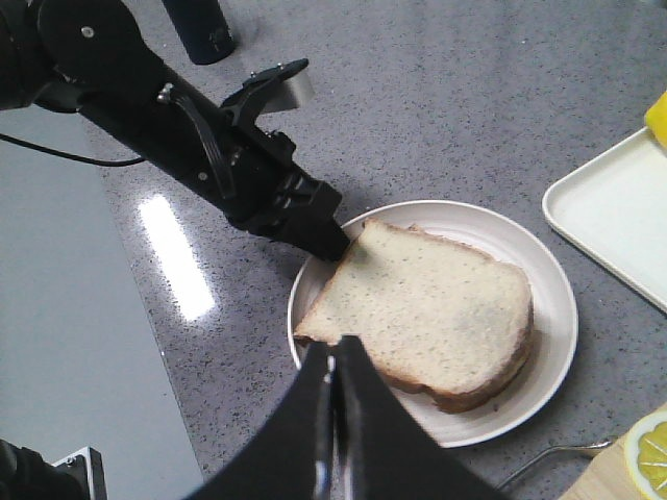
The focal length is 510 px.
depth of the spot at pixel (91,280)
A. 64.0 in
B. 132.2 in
A
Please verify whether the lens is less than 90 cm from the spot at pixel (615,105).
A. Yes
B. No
A
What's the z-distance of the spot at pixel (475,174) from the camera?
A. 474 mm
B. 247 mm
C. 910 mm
A
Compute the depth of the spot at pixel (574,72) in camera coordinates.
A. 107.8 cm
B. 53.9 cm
B
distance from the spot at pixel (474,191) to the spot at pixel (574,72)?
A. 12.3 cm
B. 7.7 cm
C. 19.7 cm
C
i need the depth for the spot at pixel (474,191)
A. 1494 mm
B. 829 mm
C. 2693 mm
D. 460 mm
D
